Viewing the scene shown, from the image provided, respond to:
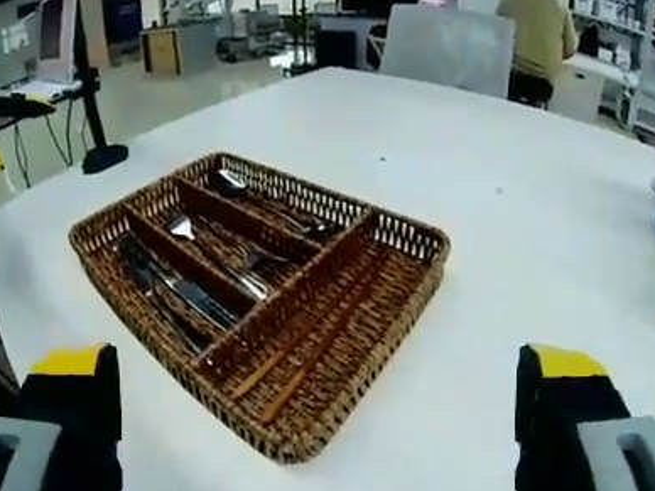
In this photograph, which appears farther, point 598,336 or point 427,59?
point 427,59

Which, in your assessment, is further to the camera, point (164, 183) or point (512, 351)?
point (164, 183)

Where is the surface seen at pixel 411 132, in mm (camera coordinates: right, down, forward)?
(172, -227, 687)

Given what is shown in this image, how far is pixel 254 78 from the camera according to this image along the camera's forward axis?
3.978 m

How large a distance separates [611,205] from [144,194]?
73.3cm

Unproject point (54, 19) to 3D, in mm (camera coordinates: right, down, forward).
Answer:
(-620, -491, 505)

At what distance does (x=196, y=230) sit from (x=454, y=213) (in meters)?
0.335

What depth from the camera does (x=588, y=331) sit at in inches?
11.31

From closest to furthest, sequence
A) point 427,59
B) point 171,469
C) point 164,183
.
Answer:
point 171,469 → point 164,183 → point 427,59

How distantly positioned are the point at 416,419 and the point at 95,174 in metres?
0.633

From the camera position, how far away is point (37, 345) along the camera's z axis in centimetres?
26.7

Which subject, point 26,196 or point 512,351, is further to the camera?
point 26,196

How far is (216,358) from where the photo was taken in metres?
0.249

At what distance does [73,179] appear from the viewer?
53.6cm

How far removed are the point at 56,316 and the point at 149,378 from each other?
149 millimetres

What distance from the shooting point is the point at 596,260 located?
0.369 metres

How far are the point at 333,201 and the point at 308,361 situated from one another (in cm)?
19.1

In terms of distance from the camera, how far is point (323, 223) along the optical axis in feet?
1.390

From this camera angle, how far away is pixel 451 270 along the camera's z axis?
0.372m

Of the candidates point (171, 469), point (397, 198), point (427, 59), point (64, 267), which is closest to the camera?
point (171, 469)

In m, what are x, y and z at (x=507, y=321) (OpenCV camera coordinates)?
(0.174, 0.078, 0.312)

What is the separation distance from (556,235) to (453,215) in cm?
15.2

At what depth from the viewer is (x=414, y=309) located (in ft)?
0.911
